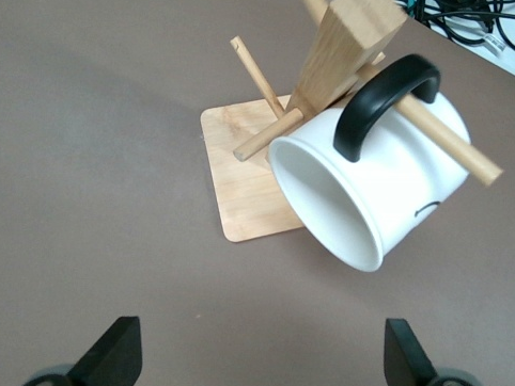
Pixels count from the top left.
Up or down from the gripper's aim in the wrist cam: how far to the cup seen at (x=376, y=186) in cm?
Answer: Up: 5.8 cm.
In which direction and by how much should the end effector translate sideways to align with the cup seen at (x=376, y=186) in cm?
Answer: Right: 5.4 cm.
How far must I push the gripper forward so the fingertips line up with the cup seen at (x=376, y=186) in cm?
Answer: 4.8 cm.
